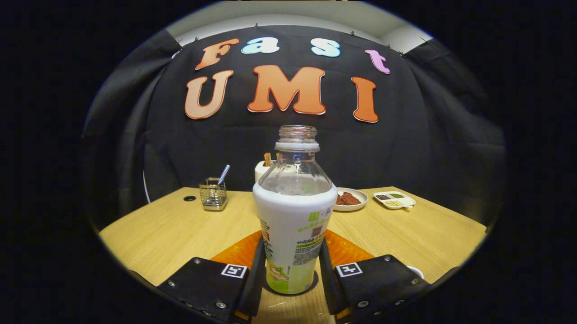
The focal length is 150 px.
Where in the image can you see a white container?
(260,170)

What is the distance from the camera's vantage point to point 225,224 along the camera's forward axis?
1.083 feet

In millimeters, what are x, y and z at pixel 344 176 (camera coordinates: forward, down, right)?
(670, 49, 246)

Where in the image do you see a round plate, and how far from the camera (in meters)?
(358, 195), 0.524 meters

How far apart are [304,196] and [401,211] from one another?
48.9cm

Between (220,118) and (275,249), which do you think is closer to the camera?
(275,249)

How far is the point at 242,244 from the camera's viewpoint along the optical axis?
106mm

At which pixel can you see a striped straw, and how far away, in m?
(224,174), 0.470 m

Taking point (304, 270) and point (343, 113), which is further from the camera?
point (343, 113)

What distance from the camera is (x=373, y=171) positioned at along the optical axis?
686 millimetres

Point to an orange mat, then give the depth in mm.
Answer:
(345, 249), 94 mm

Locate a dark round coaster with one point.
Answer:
[311, 287]

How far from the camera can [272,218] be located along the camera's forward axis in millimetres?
87

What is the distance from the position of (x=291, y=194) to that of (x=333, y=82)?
742mm

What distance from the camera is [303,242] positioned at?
0.09 metres

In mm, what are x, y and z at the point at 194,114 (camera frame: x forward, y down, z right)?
(565, -300, -479)

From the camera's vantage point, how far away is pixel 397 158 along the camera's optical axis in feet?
2.28

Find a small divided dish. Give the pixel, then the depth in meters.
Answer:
(397, 200), 0.453 meters

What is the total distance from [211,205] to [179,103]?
2.188ft

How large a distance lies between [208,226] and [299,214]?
1.133 ft

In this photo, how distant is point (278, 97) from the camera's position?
575 mm

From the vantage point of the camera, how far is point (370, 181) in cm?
69.5

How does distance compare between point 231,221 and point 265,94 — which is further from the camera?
point 265,94
